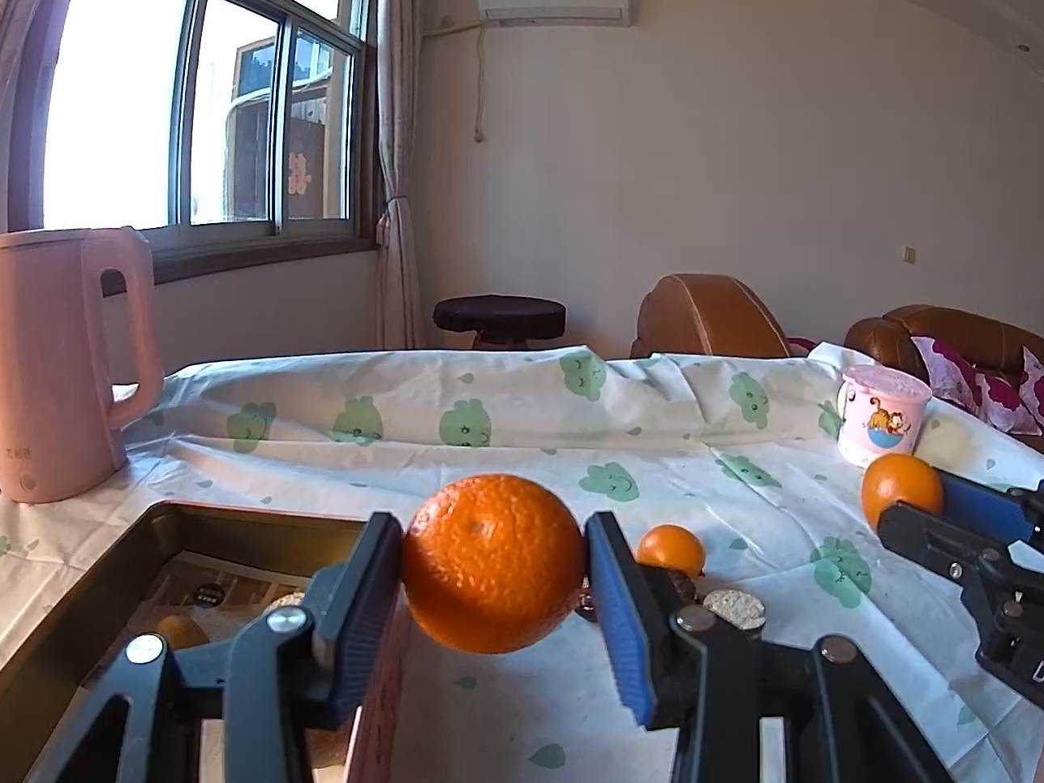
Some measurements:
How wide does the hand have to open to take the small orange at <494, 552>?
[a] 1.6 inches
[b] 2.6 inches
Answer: a
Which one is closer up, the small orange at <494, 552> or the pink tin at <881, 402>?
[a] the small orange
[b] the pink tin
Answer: a
